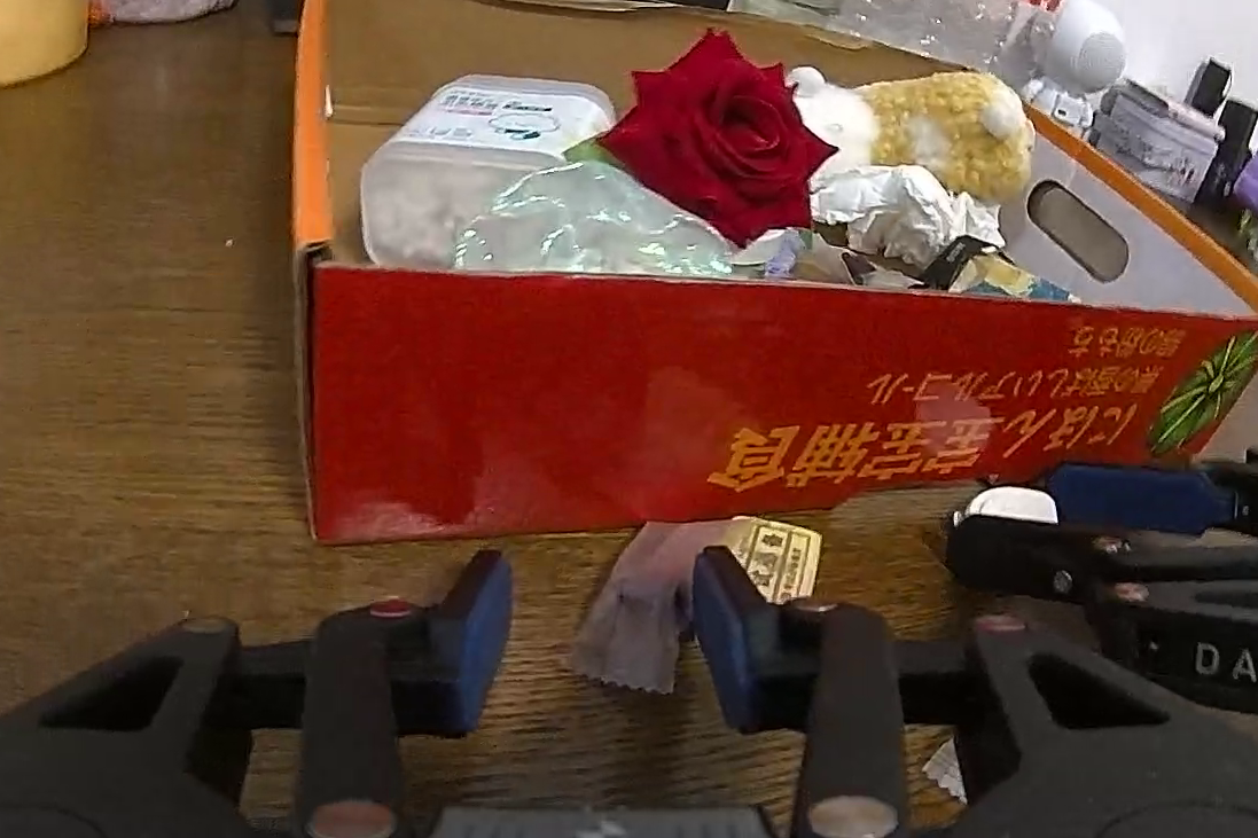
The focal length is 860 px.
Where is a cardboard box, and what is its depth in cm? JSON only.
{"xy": [466, 404], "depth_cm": 15.4}
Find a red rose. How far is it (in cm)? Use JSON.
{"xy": [713, 134], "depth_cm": 20.7}
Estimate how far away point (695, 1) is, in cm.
46.1
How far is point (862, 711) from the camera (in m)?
0.077
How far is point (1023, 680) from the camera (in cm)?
7.9
